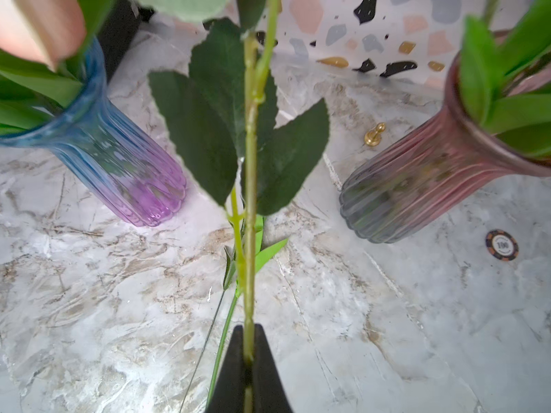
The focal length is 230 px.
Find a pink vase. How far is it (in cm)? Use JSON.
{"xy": [424, 179], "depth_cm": 20.0}
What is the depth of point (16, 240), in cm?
34.4
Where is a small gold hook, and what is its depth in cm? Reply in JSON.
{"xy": [374, 135], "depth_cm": 36.3}
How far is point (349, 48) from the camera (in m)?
0.413
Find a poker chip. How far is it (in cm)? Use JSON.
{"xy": [502, 244], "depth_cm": 32.2}
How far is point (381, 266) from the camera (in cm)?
31.8
